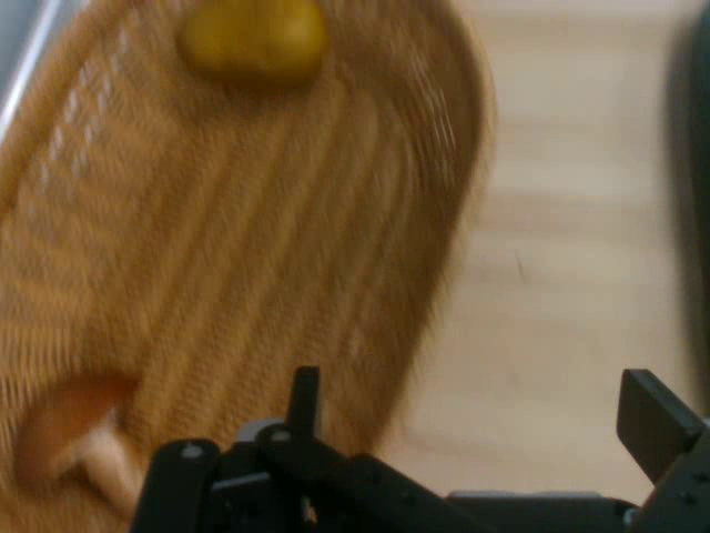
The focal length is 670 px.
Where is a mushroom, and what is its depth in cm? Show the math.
Position in the image: (70, 432)
Opposite edges: (27, 419), (135, 449)
Size in pixels = √((135 − 27)² + (449 − 419)²) = 112 px
Physical size ≈ 6.6 cm
Distance from the camera = focal length × physical size ÷ size in pixels = 670 × 6.6 ÷ 112 = 39.5 cm
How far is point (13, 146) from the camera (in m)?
0.387
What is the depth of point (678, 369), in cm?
35.9
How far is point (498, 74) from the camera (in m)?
0.426
